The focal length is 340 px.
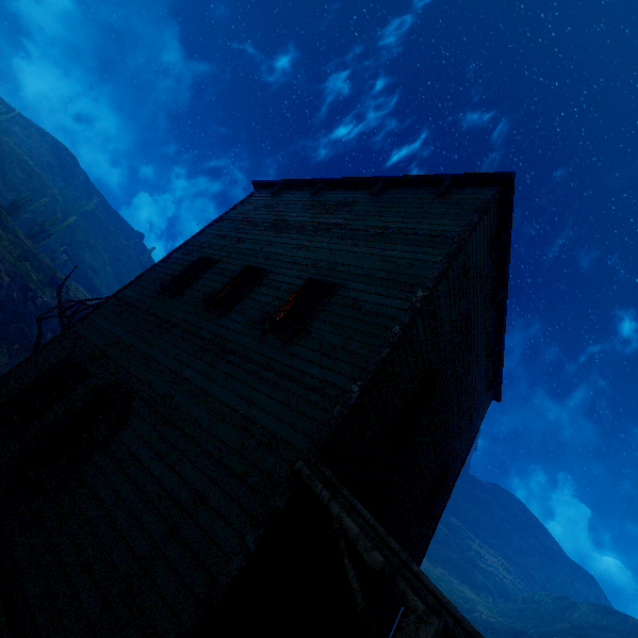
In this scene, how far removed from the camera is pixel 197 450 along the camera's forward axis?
4767 mm

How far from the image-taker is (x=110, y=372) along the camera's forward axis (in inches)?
268

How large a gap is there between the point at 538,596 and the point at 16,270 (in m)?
90.3

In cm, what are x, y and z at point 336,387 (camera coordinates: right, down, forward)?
(25, 96, 479)

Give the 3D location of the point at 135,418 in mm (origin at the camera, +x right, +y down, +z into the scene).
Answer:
(-2988, 1620, 5633)

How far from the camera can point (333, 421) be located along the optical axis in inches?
172

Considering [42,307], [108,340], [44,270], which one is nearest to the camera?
[108,340]

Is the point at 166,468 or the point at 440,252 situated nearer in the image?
the point at 166,468

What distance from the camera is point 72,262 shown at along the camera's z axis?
5278cm

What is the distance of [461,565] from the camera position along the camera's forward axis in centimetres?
7527

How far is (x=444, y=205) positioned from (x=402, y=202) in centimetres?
107

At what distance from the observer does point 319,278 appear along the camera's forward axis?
6.90m

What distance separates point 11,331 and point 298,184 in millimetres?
22701

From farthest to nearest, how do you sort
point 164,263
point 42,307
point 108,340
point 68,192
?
point 68,192 → point 42,307 → point 164,263 → point 108,340

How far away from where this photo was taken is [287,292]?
691 cm

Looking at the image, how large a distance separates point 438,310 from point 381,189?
4.30 meters

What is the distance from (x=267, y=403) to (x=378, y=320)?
2.15 metres

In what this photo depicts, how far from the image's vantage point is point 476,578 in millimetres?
74804

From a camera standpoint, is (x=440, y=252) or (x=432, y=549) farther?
(x=432, y=549)

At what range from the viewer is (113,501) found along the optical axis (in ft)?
15.1

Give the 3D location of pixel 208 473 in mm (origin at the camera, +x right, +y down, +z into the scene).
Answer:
(-1424, 1996, 4424)

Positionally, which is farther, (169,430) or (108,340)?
(108,340)

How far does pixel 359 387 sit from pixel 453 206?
16.0 feet
